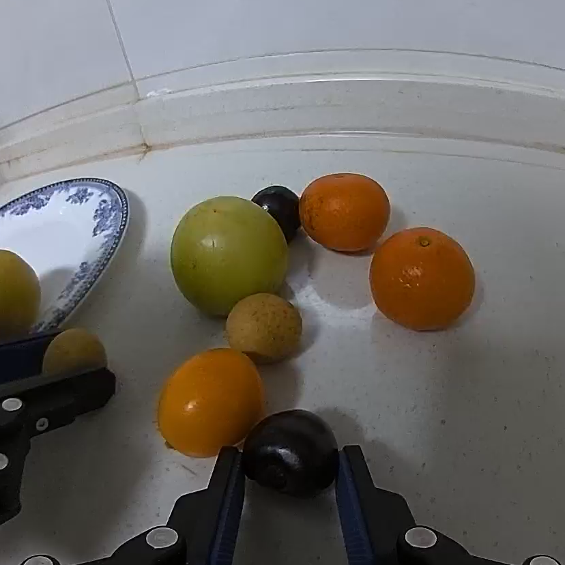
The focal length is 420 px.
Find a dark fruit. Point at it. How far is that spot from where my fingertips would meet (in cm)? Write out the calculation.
Where the fingertips would meet: pixel (292, 461), depth ≈ 12.9 cm
Dark fruit: pixel (289, 452), depth ≈ 11.2 cm
Ahead = object depth - fingertip depth = 11.2 - 12.9 = -1.7 cm
Right of the fingertips ≈ -0.1 cm
Down from the fingertips ≈ -0.7 cm
Straight-line distance = √(ahead² + right² + down²) = √((-1.7)² + (-0.1)² + (-0.7)²) = 1.8 cm
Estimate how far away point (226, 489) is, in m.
0.100
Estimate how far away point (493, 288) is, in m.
0.169
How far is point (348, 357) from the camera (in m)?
0.159
